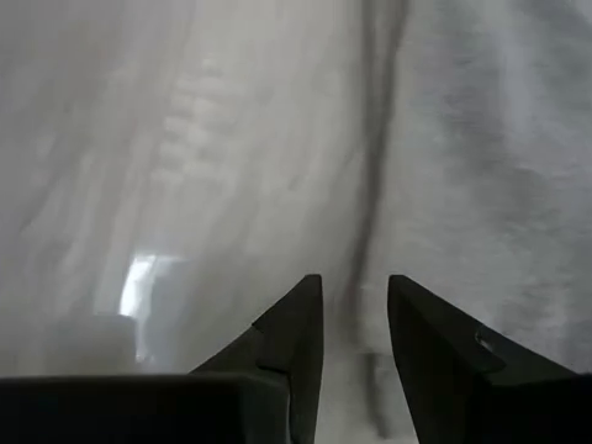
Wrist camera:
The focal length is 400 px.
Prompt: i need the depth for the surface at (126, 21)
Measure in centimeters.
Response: Depth: 13.9cm.

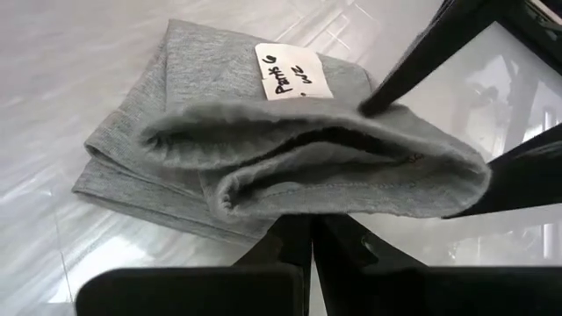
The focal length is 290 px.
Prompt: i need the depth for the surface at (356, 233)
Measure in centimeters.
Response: Depth: 7.3cm.

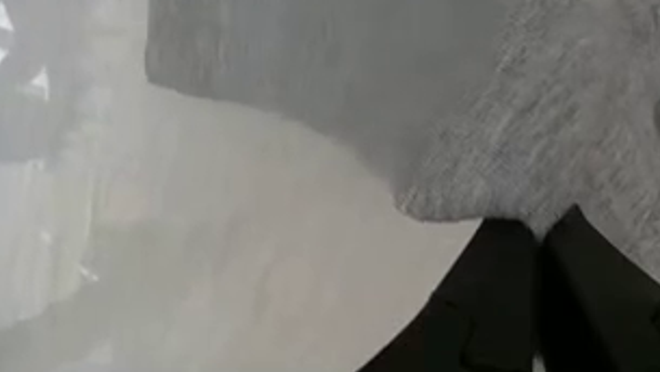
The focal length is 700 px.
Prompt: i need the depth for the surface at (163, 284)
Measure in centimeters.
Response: Depth: 25.3cm.

